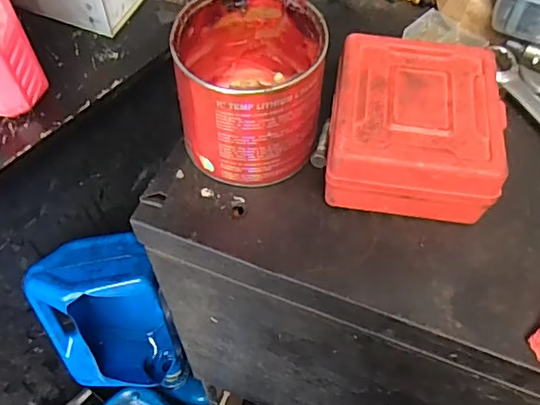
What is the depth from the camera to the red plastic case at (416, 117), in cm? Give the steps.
Opposite edges: (413, 40), (413, 217)
Real size across the line of sight ≈ 12.7 cm
Size in the image = 217 - 40 = 177 px
Focal length ≈ 520 px
Distance from the camera = focal length * real size / size in the image = 520 * 12.7 / 177 = 37.3 cm
